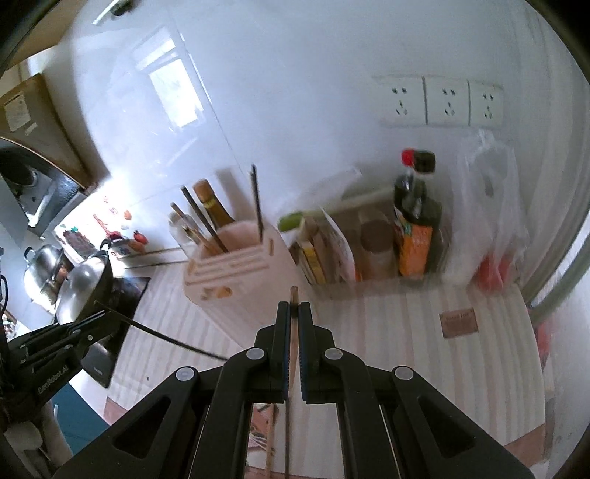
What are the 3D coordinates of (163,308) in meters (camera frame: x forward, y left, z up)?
(0.543, 0.368, -0.155)

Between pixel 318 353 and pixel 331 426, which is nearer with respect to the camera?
pixel 318 353

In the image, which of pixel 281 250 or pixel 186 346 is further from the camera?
pixel 186 346

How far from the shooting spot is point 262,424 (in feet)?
0.99

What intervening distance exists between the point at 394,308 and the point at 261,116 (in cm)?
41.8

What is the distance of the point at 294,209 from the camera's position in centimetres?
44.4

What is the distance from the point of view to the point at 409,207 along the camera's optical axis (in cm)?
30.4

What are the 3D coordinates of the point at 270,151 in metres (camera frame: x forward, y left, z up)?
(0.386, 0.046, 0.187)

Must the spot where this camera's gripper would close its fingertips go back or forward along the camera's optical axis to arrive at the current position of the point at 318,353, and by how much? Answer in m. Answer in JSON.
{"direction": "back", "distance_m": 0.049}

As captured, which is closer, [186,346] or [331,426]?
[331,426]

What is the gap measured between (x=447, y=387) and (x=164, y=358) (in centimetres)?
58.5

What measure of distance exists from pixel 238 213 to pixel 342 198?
0.795 ft

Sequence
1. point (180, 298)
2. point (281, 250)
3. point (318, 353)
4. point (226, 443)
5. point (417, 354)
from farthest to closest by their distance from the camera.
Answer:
point (180, 298) > point (417, 354) > point (281, 250) > point (318, 353) > point (226, 443)

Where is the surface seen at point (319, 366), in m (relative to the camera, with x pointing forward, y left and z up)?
(0.075, -0.009, -0.041)

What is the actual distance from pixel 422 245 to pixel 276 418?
0.37 meters

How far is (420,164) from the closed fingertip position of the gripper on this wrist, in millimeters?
253

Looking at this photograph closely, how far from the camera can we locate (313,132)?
13.79 inches

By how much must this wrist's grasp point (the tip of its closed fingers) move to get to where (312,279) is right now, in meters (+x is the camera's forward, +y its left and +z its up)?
(0.291, -0.031, -0.013)

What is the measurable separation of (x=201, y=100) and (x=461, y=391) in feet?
2.17

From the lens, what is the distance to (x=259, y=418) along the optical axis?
0.31 metres

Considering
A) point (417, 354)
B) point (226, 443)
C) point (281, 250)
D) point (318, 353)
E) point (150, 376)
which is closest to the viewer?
point (226, 443)

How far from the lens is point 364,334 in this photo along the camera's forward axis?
14.62 inches

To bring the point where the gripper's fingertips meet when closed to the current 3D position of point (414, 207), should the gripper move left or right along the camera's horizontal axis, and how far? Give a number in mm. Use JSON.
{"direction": "right", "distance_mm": 175}

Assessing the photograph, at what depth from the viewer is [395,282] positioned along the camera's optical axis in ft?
1.34

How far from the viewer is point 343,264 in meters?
0.38

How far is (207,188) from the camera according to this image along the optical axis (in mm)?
399

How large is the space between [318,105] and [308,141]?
0.07 meters
